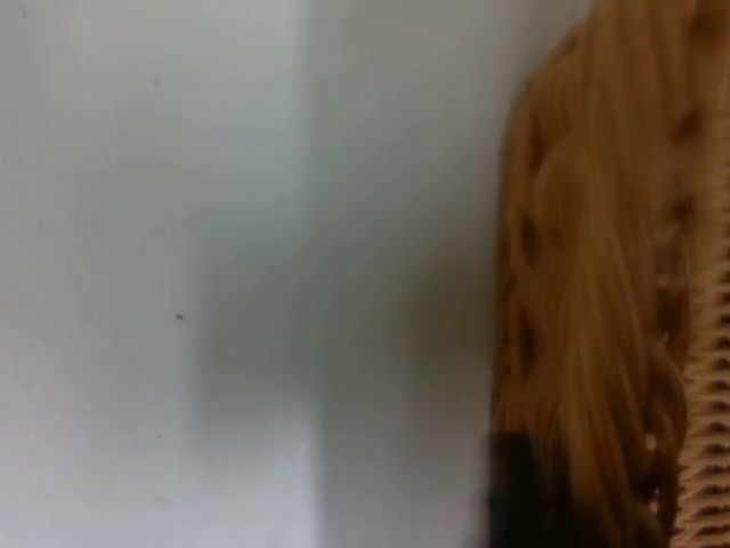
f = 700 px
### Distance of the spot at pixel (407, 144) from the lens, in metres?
0.149 m

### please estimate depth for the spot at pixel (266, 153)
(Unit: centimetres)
13.8 cm

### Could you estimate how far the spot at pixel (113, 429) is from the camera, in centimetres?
13.2 cm

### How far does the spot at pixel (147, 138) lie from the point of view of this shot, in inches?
5.1 in

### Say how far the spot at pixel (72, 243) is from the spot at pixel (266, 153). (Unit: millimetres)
39 mm

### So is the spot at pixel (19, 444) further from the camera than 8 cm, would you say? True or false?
true

